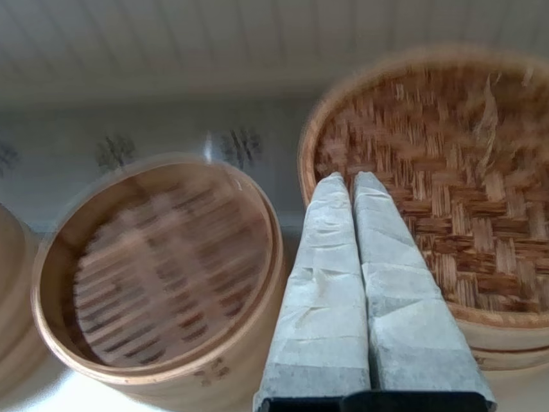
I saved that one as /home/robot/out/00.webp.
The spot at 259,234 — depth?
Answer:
roughly 0.428 m
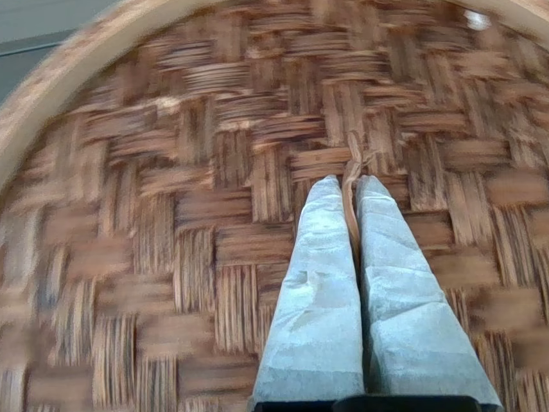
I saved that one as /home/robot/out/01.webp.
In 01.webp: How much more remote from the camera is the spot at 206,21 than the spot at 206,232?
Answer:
roughly 0.027 m
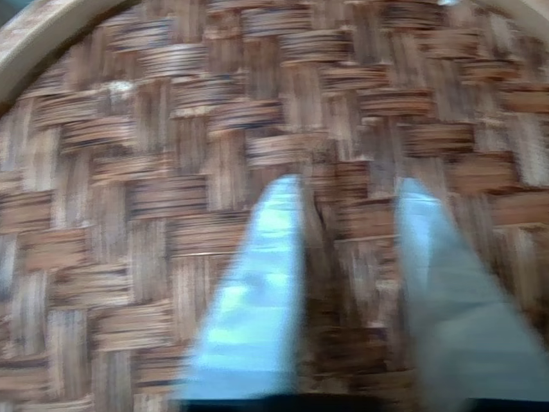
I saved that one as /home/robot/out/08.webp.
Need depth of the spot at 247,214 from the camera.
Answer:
roughly 0.149 m
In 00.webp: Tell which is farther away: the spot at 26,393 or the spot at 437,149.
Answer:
the spot at 26,393
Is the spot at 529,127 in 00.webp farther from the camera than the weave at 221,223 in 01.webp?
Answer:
yes
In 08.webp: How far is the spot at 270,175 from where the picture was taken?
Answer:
roughly 0.151 m
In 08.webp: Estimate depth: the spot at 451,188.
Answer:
roughly 0.143 m
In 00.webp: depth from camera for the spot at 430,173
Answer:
roughly 0.356 m
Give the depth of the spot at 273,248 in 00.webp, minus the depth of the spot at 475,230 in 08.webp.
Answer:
0.262 m
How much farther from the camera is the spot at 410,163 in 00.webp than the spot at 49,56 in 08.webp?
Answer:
0.194 m
